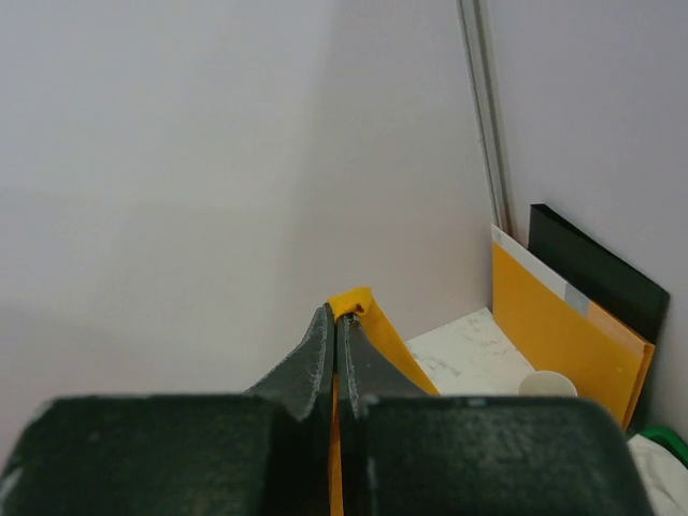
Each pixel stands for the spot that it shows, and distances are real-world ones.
Straight-line distance, the spot at pixel (225, 220) to the spot at pixel (481, 20): 48.0 centimetres.
Straight-line distance, the spot at pixel (388, 52) to the spot at pixel (85, 135): 44.0 centimetres.
Straight-line distance, the spot at pixel (374, 202) to the spot at pixel (420, 302): 25.7 centimetres.
